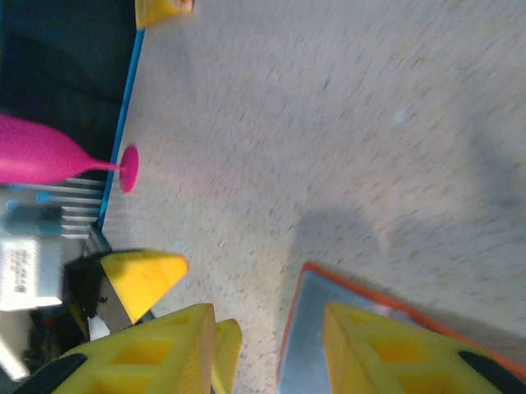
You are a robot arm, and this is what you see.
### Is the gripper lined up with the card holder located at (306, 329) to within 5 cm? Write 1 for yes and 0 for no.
0

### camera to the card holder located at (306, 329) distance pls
It's roughly 21.4 cm from the lens.

